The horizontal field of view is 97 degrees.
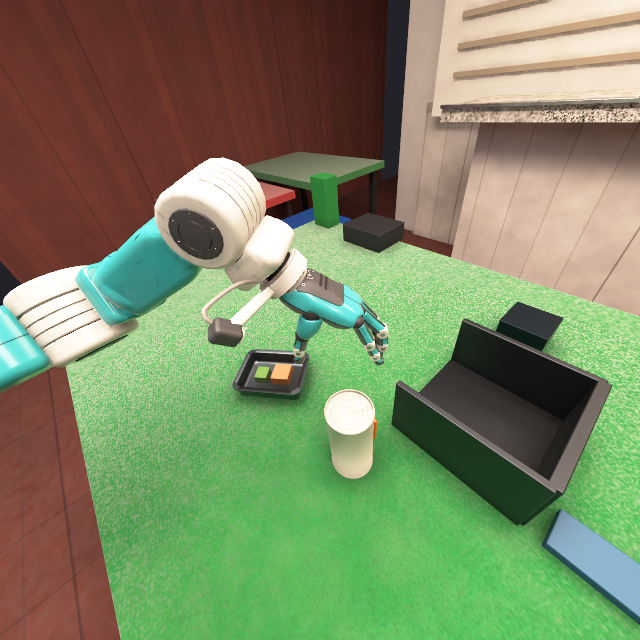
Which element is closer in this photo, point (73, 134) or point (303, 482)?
point (303, 482)

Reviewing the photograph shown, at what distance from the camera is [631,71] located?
1.29m

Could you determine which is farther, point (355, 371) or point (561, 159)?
point (561, 159)

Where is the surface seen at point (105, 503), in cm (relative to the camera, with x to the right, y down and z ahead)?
(-31.5, 27.0, 41.4)

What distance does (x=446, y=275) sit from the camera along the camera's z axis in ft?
2.53

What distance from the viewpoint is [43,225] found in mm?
2048

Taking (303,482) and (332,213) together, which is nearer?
(303,482)

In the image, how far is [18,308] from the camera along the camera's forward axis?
244 millimetres

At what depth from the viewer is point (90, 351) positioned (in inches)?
10.37

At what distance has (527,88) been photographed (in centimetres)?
156.4

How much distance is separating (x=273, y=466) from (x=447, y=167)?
8.254ft

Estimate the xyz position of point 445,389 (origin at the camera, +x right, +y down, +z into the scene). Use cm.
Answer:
(21.7, 12.0, 48.8)

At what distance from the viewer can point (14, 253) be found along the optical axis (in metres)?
2.01

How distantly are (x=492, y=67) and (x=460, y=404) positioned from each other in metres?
2.12

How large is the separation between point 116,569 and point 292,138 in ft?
11.45

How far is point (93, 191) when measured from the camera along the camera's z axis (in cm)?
214.8

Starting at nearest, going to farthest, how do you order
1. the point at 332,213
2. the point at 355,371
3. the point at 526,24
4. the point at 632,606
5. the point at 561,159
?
1. the point at 632,606
2. the point at 355,371
3. the point at 332,213
4. the point at 561,159
5. the point at 526,24

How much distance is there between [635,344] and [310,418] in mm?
628

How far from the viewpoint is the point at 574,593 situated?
0.979ft

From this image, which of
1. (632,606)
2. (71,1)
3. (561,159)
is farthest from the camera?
(71,1)

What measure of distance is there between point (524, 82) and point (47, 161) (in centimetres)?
302.8

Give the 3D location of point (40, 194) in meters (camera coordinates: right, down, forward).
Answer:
(-1.956, -0.878, 1.972)

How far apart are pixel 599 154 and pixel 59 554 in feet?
8.84
